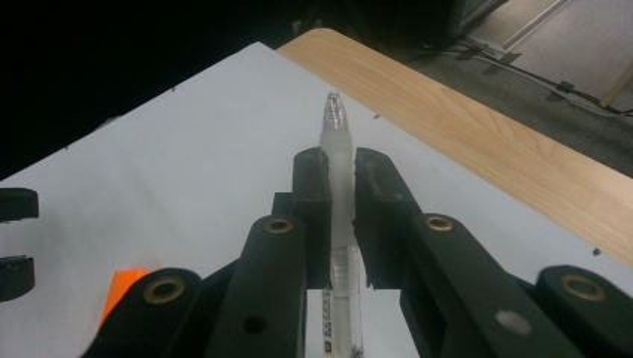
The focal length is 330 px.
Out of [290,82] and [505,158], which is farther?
[290,82]

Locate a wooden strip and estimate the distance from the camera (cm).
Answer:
(478, 140), 31.5 cm

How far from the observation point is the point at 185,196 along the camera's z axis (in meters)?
0.28

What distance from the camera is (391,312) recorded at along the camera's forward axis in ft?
0.70

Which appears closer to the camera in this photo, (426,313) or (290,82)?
(426,313)

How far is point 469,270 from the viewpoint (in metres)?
0.06

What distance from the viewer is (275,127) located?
0.32m

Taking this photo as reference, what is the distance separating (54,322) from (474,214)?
1.036 ft

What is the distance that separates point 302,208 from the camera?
79 mm

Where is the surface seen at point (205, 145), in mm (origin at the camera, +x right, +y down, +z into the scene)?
(-108, -33, 317)

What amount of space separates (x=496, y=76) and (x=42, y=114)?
4.851ft

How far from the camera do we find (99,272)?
0.813 feet

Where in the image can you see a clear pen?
(341, 196)

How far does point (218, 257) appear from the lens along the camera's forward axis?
24.6 cm

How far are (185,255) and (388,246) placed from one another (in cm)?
21.1

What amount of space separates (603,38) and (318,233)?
1.99m

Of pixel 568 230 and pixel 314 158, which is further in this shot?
pixel 568 230

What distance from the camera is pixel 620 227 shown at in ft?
0.83

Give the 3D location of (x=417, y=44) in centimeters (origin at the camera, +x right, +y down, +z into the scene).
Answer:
(43.2, -57.6, 138.1)
